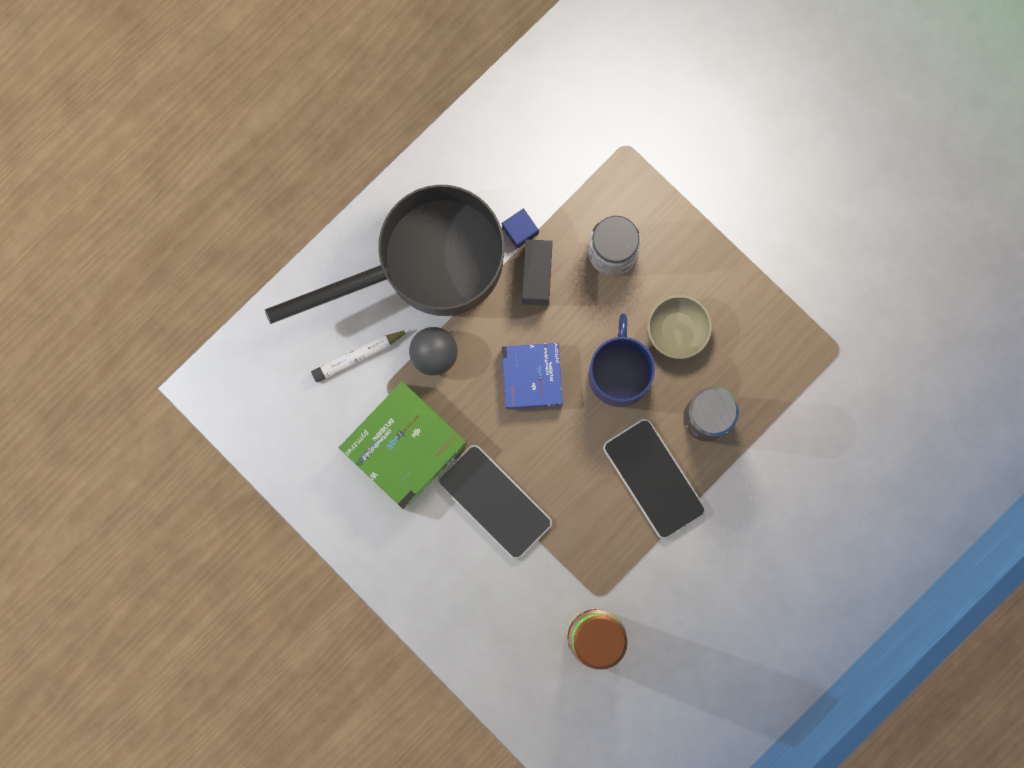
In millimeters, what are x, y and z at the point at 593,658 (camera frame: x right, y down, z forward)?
(99, 333, 2712)

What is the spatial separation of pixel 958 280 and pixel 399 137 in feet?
3.980

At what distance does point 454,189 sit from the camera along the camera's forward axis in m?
3.023

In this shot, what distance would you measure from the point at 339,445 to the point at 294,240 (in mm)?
922

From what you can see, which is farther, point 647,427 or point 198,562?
point 198,562

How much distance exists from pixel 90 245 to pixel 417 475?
3.788 ft

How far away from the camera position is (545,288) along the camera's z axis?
3035mm

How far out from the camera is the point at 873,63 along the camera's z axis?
3.122m

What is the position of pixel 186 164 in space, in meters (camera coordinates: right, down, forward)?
(-0.574, -0.387, 3.942)

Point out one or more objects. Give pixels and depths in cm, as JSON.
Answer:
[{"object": "mug", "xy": [621, 369], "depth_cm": 308.1}, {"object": "phone", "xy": [654, 479], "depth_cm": 306.3}]

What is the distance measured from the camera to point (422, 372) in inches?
120.06

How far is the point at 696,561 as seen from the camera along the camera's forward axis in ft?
10.047

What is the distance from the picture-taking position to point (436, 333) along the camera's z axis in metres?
3.033

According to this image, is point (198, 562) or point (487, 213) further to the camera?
point (198, 562)

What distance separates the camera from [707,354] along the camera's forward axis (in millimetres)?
3086

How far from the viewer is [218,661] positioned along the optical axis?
3.863 m

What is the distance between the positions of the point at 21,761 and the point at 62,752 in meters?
0.072
